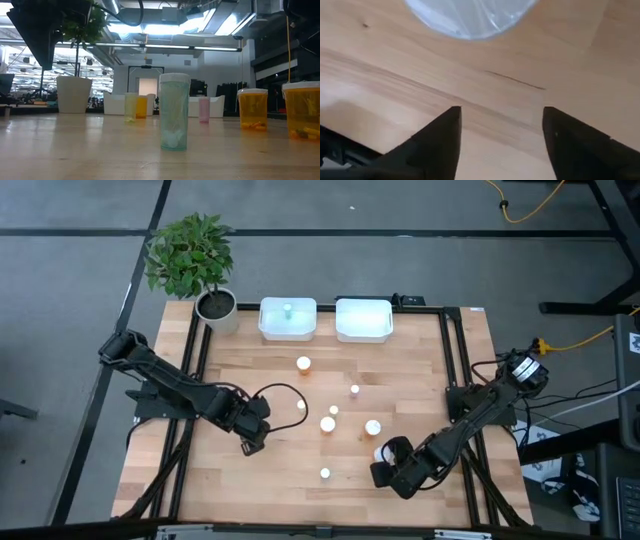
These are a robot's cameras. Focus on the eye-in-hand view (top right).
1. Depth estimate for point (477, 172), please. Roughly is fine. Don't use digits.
one hundred ninety-one millimetres
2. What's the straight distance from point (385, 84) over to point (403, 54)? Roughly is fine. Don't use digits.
thirty-four millimetres
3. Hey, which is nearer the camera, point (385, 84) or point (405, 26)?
point (405, 26)
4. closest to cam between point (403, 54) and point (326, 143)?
point (403, 54)
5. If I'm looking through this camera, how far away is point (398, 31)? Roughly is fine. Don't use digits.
one hundred fifty-eight millimetres
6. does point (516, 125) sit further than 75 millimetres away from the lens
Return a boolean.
true
